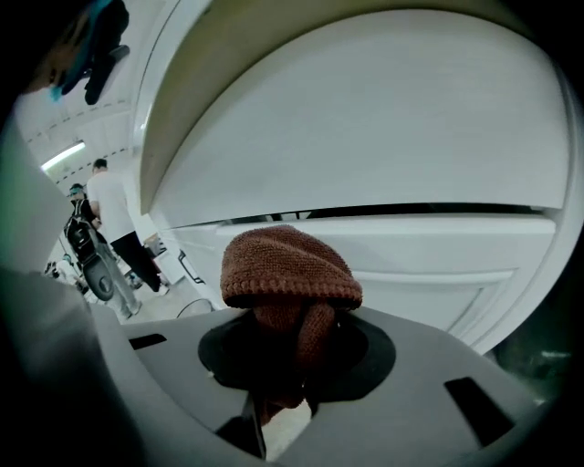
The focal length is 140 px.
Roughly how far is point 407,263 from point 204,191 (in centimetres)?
16.9

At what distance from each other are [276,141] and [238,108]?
0.112 ft

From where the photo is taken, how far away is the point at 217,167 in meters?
0.093

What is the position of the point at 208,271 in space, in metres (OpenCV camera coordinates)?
(-0.180, 0.082, 0.256)

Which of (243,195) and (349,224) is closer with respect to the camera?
(349,224)

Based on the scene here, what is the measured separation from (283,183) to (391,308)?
12.5 centimetres

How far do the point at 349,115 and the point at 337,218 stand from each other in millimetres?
51

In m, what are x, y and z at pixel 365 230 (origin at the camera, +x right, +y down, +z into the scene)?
(0.037, -0.001, 0.068)

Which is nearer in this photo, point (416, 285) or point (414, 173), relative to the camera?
point (414, 173)

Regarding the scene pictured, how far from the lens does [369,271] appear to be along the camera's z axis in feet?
0.261

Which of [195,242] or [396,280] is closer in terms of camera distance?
[396,280]

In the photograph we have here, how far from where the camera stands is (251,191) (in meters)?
0.090

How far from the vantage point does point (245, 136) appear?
0.069 meters

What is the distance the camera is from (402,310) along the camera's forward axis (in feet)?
0.280

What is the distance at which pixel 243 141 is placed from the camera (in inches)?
2.84

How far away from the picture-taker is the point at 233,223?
12.3cm

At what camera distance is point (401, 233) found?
2.33 inches

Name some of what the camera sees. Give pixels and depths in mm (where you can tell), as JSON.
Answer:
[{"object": "white drawer panel", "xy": [429, 265]}, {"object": "cloth", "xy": [290, 267], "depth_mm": 66}]
